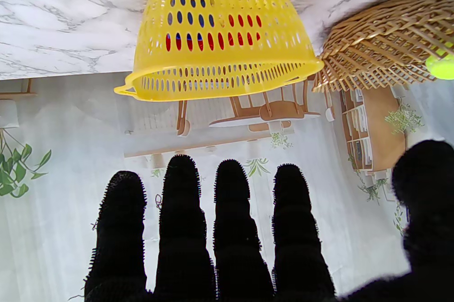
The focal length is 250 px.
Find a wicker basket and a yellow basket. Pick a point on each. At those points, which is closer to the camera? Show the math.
Wicker basket: pixel (380, 46), depth ≈ 25.0 cm
Yellow basket: pixel (223, 43), depth ≈ 16.4 cm
Depths: 16.4 < 25.0
Closer: yellow basket
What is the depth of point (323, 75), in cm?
30.5
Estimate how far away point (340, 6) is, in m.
0.26
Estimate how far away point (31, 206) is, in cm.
54.4
